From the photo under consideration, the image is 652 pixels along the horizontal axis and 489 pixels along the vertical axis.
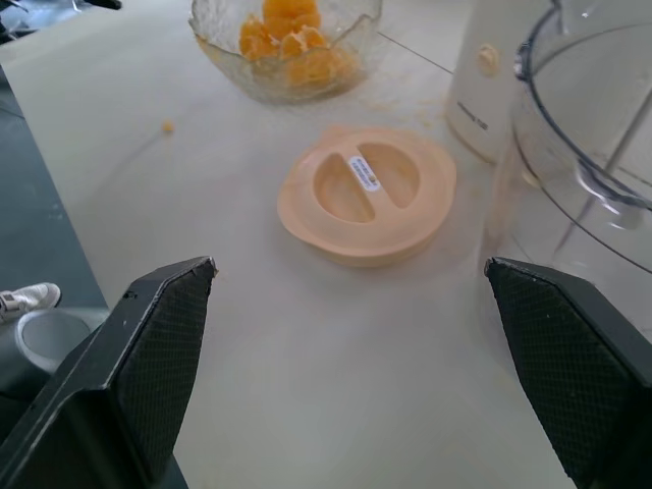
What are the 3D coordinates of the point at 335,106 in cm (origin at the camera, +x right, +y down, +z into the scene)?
(1.5, -13.8, 40.0)

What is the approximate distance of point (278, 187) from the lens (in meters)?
0.344

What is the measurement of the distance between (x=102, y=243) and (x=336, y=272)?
0.677ft

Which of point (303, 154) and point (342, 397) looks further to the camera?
point (303, 154)

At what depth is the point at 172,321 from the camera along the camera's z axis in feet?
0.240

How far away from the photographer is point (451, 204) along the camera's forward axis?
1.021 ft

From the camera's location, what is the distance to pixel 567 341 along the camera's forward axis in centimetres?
6.9

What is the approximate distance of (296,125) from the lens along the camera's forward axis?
15.31 inches

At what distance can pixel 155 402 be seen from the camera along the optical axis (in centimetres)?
6.6

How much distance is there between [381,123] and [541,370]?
1.088 ft

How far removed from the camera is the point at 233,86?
43.8cm

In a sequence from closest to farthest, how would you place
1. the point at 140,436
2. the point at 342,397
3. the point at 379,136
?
1. the point at 140,436
2. the point at 342,397
3. the point at 379,136

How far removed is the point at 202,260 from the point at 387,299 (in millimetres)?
198

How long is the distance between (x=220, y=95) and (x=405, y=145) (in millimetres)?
223

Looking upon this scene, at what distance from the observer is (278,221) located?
0.323 m

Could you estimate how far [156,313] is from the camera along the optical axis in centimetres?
6.7

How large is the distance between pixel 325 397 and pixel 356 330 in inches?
1.83

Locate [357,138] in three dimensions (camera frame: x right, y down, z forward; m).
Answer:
(0.030, -0.088, 0.332)

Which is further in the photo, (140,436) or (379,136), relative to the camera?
(379,136)

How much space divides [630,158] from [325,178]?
197mm

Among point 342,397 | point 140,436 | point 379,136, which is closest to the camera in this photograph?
point 140,436

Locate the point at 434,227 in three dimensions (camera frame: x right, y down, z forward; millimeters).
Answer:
(78, -11, 275)
